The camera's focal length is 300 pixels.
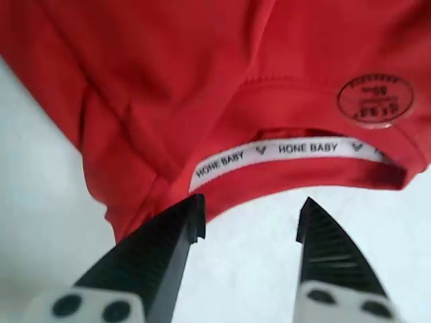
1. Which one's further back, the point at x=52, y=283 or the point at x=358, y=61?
the point at x=52, y=283
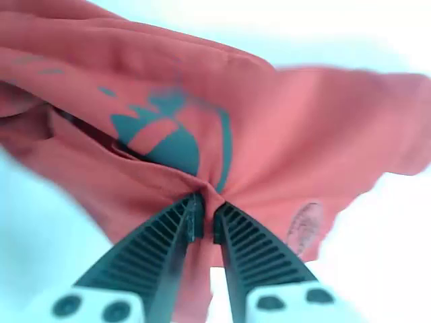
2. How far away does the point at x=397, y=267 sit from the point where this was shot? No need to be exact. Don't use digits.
twenty-three centimetres
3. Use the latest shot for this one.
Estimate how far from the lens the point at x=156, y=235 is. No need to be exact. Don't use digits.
eleven centimetres
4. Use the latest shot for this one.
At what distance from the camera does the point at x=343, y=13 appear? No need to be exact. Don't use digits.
seventeen centimetres
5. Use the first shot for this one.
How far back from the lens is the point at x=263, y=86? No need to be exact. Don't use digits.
fifteen centimetres
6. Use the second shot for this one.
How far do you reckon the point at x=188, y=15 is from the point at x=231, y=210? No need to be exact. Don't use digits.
twelve centimetres
